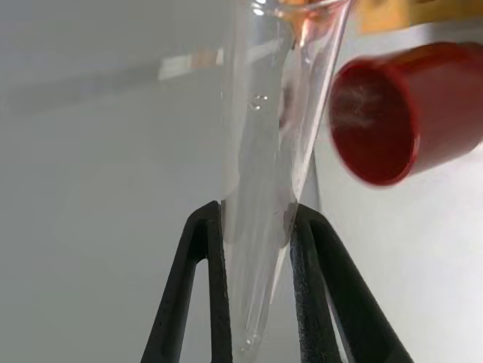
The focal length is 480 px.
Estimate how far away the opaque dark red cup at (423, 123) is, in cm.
28.5
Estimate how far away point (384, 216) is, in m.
0.447
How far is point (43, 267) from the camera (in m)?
0.444
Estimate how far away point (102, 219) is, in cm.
45.2
